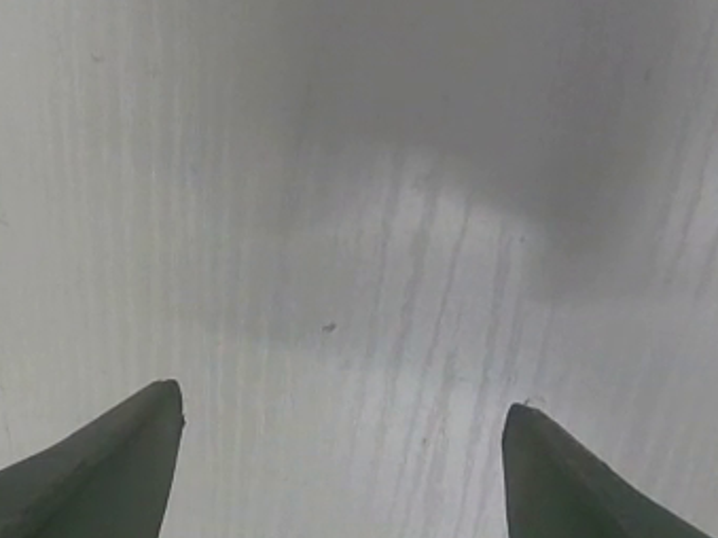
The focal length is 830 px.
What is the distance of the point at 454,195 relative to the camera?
0.147m

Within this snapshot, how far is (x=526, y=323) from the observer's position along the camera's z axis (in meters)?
0.158

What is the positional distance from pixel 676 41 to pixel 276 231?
3.01 inches

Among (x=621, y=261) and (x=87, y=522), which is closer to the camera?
(x=87, y=522)

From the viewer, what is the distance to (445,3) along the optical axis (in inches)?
5.11

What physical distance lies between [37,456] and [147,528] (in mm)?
29

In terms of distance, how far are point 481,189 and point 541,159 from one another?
11 millimetres

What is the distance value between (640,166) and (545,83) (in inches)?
0.86

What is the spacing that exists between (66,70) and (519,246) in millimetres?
91

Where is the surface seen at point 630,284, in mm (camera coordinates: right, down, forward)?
(48, 3, 150)

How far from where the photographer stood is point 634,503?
0.317 feet

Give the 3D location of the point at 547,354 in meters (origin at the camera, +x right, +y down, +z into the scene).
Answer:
(0.036, 0.017, 0.160)

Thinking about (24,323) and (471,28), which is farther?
(24,323)

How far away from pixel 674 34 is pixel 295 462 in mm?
119

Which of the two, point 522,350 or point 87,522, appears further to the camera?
point 522,350

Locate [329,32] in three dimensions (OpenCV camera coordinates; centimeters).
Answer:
(-0.5, -3.9, 13.5)

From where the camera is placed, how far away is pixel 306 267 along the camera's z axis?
6.27 inches

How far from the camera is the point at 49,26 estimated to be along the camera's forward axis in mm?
147

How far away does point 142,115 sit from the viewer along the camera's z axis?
14.9cm

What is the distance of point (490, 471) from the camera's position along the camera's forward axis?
0.178 meters

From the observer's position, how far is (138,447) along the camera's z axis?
117 millimetres
